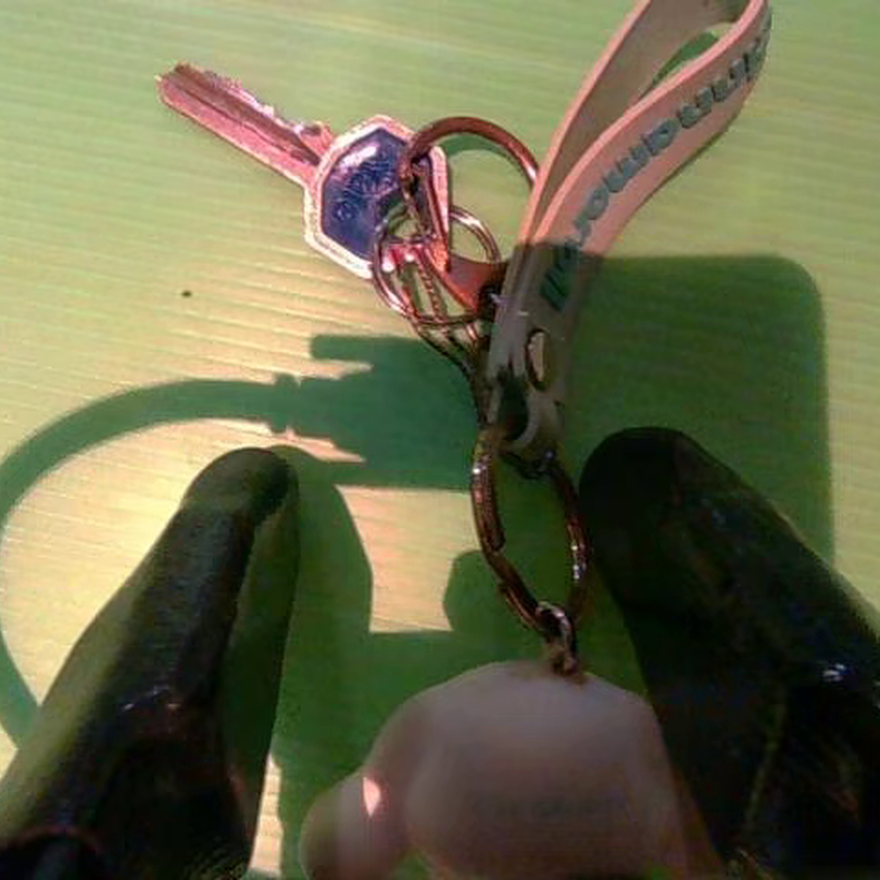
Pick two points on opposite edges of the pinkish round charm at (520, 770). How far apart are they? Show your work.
Physical size ≈ 3.6 cm
Endpoints: (358, 770), (671, 770)
Apparent size = 671 − 358 = 313 px
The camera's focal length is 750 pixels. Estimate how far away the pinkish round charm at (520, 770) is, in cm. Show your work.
Distance from the camera = focal length × physical size / apparent size = 750 × 3.6 / 313 = 8.6 cm
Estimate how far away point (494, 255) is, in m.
0.105
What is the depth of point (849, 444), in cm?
10.5
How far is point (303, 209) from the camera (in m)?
0.109
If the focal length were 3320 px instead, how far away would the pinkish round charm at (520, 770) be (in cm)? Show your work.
Distance from the camera = focal length × physical size / apparent size = 3320 × 3.6 / 313 = 38.2 cm
